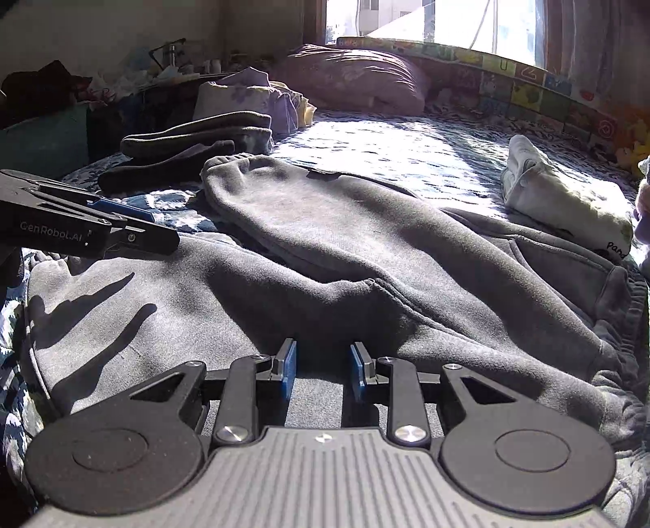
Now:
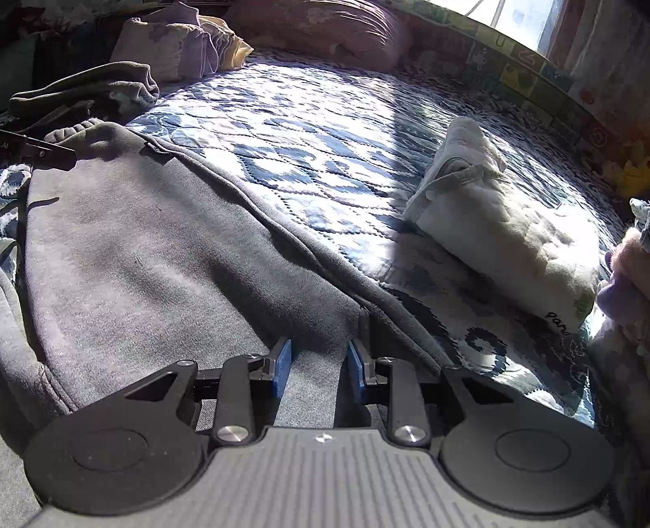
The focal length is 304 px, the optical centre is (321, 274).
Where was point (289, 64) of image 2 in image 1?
[343, 120]
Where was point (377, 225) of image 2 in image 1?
[493, 211]
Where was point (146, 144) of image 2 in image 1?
[310, 170]
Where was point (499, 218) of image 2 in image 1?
[563, 189]
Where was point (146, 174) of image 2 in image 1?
[327, 187]
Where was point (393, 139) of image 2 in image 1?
[465, 163]
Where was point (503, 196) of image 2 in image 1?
[559, 178]
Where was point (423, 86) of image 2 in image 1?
[451, 123]
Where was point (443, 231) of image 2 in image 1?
[534, 205]
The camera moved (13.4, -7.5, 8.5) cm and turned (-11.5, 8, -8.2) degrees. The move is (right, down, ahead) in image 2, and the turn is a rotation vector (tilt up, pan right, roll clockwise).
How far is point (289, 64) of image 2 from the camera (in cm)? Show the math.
In image 1: (343, 120)
Lens distortion: too large to triangulate
Depth by eye ≈ 72.1 cm
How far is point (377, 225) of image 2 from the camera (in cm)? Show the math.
In image 1: (493, 211)
Lens distortion: too large to triangulate
Depth by eye ≈ 25.0 cm
